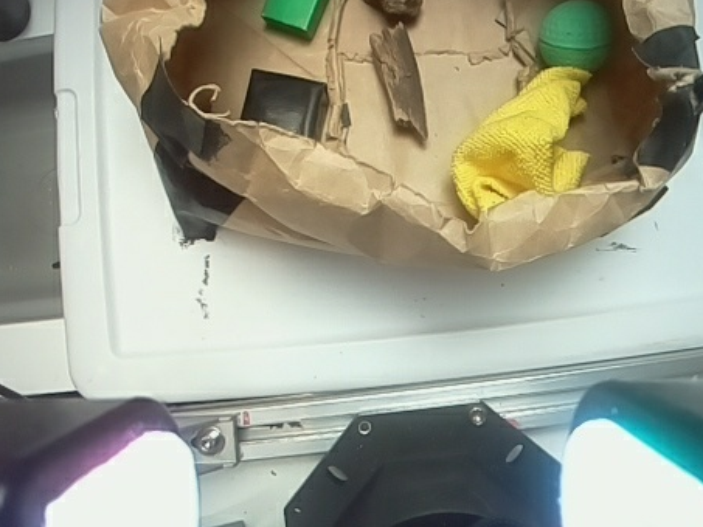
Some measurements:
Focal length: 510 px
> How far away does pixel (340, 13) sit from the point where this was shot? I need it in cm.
29.6 centimetres
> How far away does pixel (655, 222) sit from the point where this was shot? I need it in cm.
28.6 centimetres
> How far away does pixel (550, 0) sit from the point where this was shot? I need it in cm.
28.6 centimetres
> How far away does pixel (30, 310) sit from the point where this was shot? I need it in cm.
32.3 centimetres
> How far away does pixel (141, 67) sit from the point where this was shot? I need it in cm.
19.6 centimetres
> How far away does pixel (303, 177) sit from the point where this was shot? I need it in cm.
19.8 centimetres
